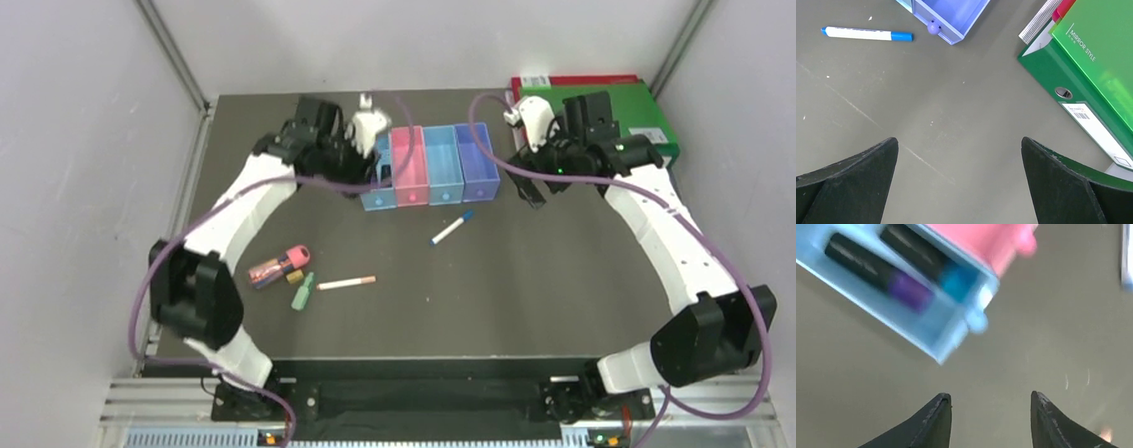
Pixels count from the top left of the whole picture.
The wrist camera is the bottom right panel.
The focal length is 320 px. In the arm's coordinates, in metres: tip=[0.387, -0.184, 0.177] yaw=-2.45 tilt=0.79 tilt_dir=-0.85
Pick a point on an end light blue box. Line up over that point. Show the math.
End light blue box: at (799, 239)
Going straight down, the gripper lands at: (997, 365)
Offset right in the picture: about -0.170 m
Offset up in the picture: about 0.113 m
Picture right, in the arm's axes = (cos(yaw), sin(yaw)) = (cos(-2.45), sin(-2.45)) = (-0.770, -0.638)
Picture up, in the arm's axes = (-sin(yaw), cos(yaw)) = (0.638, -0.770)
Move = offset right * picture right + offset up * picture up = -0.170 * (-0.770, -0.638) + 0.113 * (0.638, -0.770) = (0.203, 0.021) m
Goal = tip + move = (0.387, -0.184) + (0.203, 0.021) = (0.590, -0.163) m
Distance to move = sqrt(0.203^2 + 0.021^2) = 0.204 m
Lined up before the move (within 0.02 m)? 0.204 >= 0.02, so no
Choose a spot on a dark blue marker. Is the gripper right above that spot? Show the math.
Dark blue marker: at (922, 254)
Going straight down, the gripper lands at: (997, 365)
Offset right in the picture: about -0.063 m
Offset up in the picture: about 0.099 m
Picture right, in the arm's axes = (cos(yaw), sin(yaw)) = (cos(-2.45), sin(-2.45)) = (-0.770, -0.638)
Picture up, in the arm's axes = (-sin(yaw), cos(yaw)) = (0.638, -0.770)
Move = offset right * picture right + offset up * picture up = -0.063 * (-0.770, -0.638) + 0.099 * (0.638, -0.770) = (0.112, -0.036) m
Goal = tip + move = (0.387, -0.184) + (0.112, -0.036) = (0.499, -0.220) m
Distance to move = sqrt(0.112^2 + (-0.036)^2) = 0.118 m
Lined up (within 0.02 m)? 0.118 >= 0.02, so no
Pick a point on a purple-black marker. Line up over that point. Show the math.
Purple-black marker: at (873, 270)
Going straight down, the gripper lands at: (997, 365)
Offset right in the picture: about -0.108 m
Offset up in the picture: about 0.086 m
Picture right, in the arm's axes = (cos(yaw), sin(yaw)) = (cos(-2.45), sin(-2.45)) = (-0.770, -0.638)
Picture up, in the arm's axes = (-sin(yaw), cos(yaw)) = (0.638, -0.770)
Move = offset right * picture right + offset up * picture up = -0.108 * (-0.770, -0.638) + 0.086 * (0.638, -0.770) = (0.138, 0.003) m
Goal = tip + move = (0.387, -0.184) + (0.138, 0.003) = (0.525, -0.181) m
Distance to move = sqrt(0.138^2 + 0.003^2) = 0.138 m
Lined up before the move (within 0.02 m)? 0.138 >= 0.02, so no
